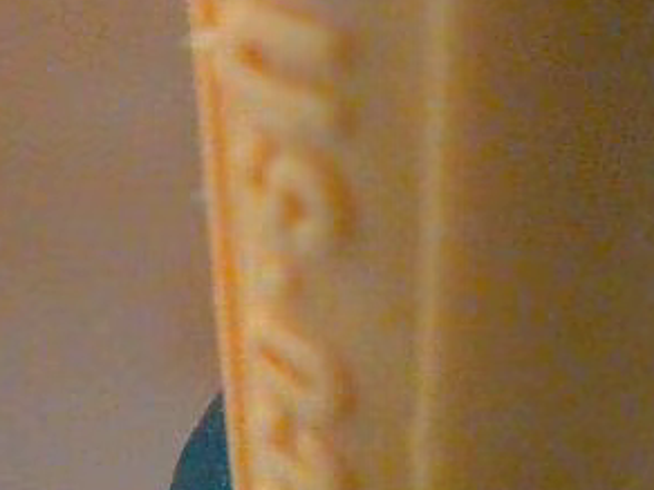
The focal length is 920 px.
Question: What's the depth to pixel (455, 72) in cm?
Answer: 4.6 centimetres

Question: How much distance lies between pixel (256, 124) and pixel (314, 213), point to point in cm?
Answer: 0.7 centimetres

Question: Pixel (455, 253) is how far from the camera in cm?
Answer: 5.0 centimetres

